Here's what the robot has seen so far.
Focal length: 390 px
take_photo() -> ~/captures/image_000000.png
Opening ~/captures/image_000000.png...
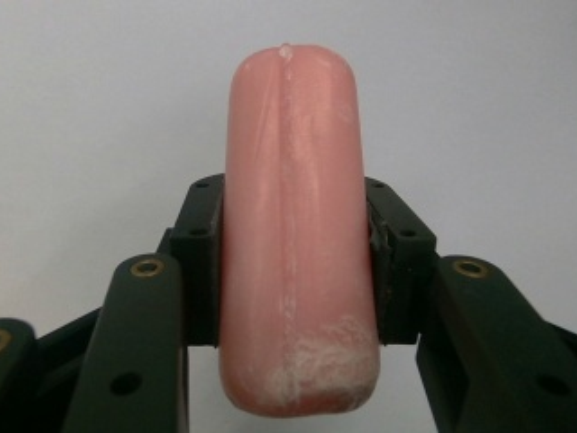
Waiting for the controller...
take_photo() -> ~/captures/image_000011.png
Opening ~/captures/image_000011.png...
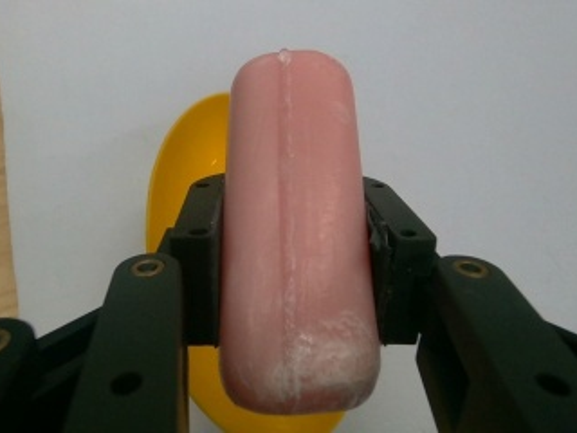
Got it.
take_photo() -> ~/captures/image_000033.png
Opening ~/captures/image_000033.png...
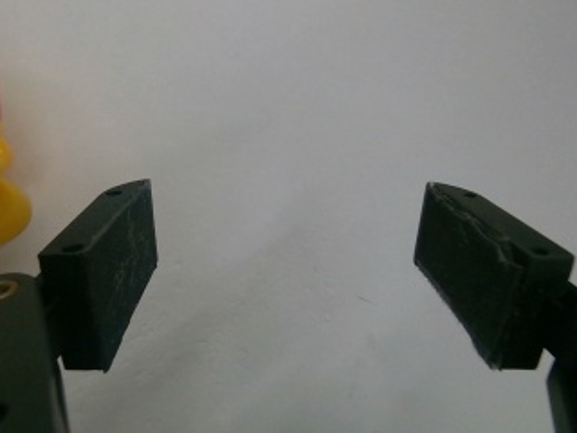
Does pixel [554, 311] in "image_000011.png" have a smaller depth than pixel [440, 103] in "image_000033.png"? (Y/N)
Y.
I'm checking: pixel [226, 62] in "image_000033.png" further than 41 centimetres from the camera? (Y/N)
N.
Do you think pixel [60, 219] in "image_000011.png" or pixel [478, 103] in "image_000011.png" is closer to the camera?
Pixel [60, 219] in "image_000011.png".
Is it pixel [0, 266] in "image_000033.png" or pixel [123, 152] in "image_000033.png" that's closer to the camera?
Pixel [0, 266] in "image_000033.png".
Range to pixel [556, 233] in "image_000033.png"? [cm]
About 20.3 centimetres.
